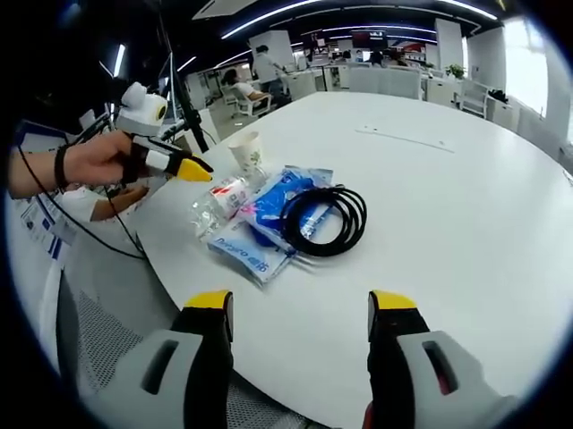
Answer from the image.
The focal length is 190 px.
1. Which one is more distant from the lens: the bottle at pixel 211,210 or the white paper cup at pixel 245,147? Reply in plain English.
Of the two, the bottle at pixel 211,210 and the white paper cup at pixel 245,147, the farther is the white paper cup.
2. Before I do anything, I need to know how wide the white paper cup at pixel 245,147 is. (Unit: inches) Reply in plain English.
Measured across, the white paper cup at pixel 245,147 comes to 2.2 in.
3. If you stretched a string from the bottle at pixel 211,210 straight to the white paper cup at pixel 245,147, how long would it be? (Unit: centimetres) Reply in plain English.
Measured in 3D, the distance from the bottle at pixel 211,210 to the white paper cup at pixel 245,147 is 14.0 cm.
